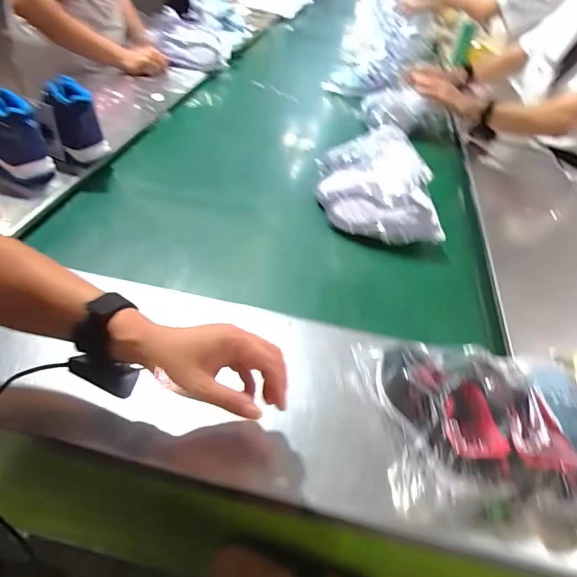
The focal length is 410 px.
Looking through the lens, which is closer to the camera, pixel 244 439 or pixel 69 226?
pixel 244 439

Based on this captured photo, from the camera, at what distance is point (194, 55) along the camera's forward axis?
1.279 metres

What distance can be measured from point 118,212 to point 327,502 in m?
0.626

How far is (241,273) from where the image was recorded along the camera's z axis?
2.302 ft

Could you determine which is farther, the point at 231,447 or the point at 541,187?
the point at 541,187

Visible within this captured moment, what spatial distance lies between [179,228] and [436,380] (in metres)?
0.513

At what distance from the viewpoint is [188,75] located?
1299mm

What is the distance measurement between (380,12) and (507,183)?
52.98 inches

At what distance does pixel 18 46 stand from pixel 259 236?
1058 mm

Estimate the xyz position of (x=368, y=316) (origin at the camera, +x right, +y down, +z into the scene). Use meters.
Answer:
(0.134, 0.047, 0.683)

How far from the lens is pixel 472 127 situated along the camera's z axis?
108.7 centimetres

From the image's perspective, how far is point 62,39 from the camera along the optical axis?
114.0 cm

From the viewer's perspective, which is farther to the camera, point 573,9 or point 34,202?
point 573,9

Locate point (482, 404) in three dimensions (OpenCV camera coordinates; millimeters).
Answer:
(199, 119, 419)

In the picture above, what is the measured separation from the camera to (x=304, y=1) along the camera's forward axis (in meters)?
2.163

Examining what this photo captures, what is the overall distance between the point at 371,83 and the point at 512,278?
2.477 ft

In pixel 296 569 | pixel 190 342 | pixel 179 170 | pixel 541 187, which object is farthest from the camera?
pixel 541 187

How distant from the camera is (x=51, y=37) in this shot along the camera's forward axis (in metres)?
1.146

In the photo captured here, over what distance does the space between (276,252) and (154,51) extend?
0.886 m

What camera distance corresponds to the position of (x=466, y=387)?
0.435 meters

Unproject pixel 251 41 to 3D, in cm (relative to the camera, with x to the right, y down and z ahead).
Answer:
(-14.7, -97.5, 160.6)

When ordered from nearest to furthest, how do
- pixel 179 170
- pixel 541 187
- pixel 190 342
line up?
1. pixel 190 342
2. pixel 179 170
3. pixel 541 187

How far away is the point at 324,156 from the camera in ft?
3.077
